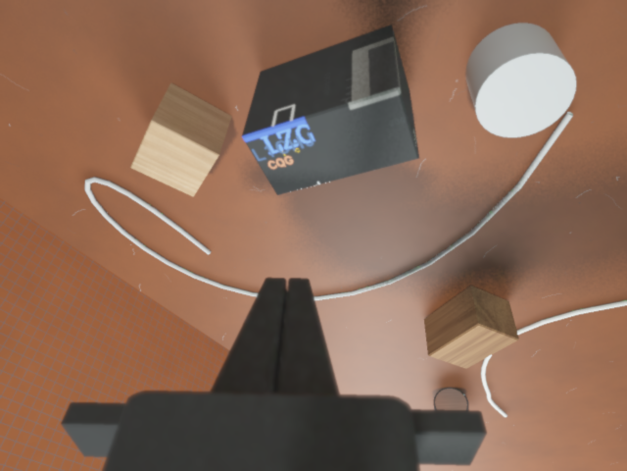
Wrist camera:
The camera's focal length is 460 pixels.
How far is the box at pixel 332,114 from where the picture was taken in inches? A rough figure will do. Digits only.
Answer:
7
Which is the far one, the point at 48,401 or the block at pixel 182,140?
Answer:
point at 48,401
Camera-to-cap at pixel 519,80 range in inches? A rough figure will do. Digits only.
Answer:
7
